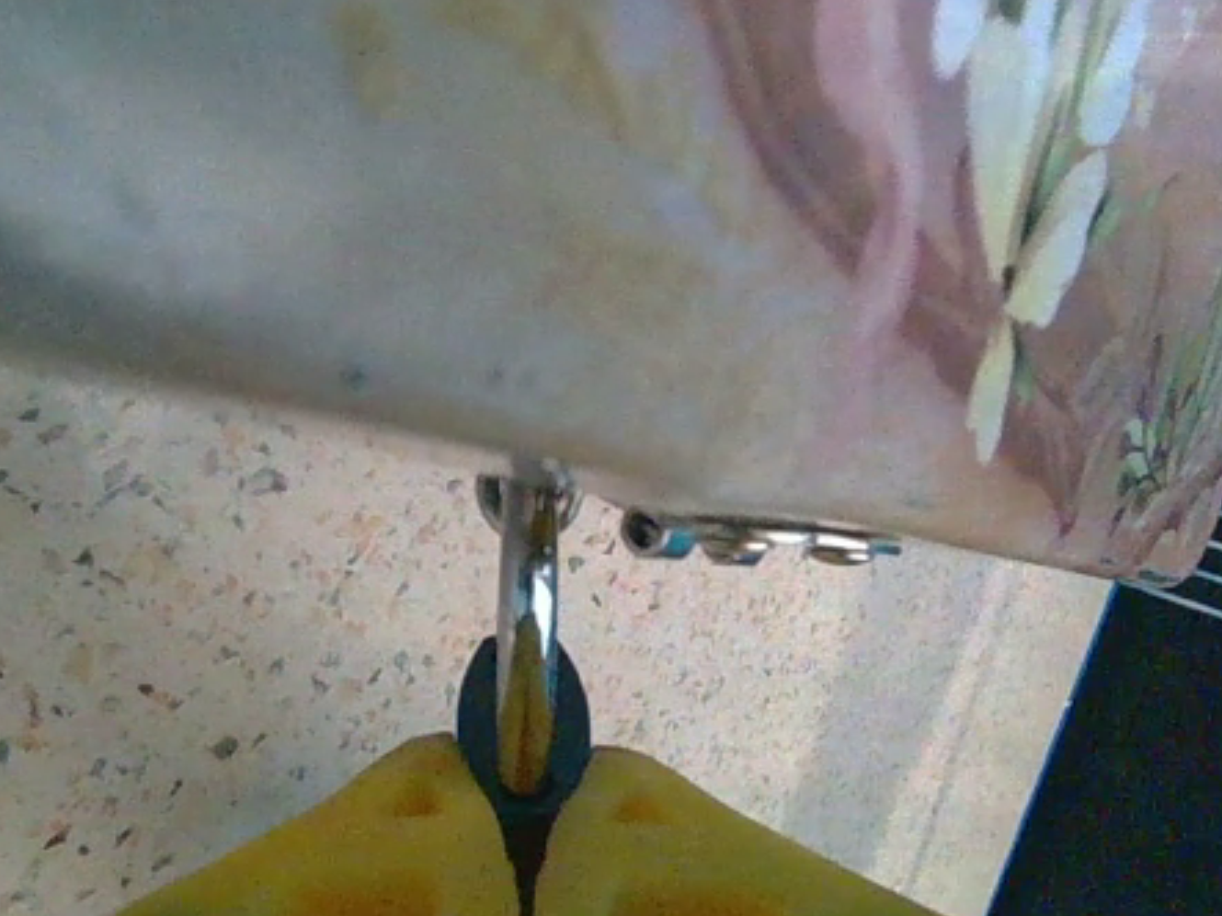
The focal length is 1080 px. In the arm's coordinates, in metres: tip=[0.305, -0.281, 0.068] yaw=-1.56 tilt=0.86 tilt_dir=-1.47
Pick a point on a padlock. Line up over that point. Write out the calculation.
Padlock: pixel (528, 732)
Where the gripper would land: (168, 587)
Offset right in the image ≈ -0.003 m
Offset up in the image ≈ 0.011 m, ignoring height (the point only appears below the landing spot because of the viewpoint)
Image right, in the arm's axes = (cos(yaw), sin(yaw)) = (cos(-1.56), sin(-1.56)) = (0.011, -1.000)
Image up, in the arm's axes = (-sin(yaw), cos(yaw)) = (1.000, 0.011)
Move = offset right × image right + offset up × image up = -0.003 × (0.011, -1.000) + 0.011 × (1.000, 0.011) = (0.011, 0.003) m
Target = tip + move = (0.305, -0.281) + (0.011, 0.003) = (0.316, -0.278) m
Distance to move = √(0.011² + 0.003²) = 0.011 m
Already lined up (within 0.02 m)? 0.011 < 0.02, so yes
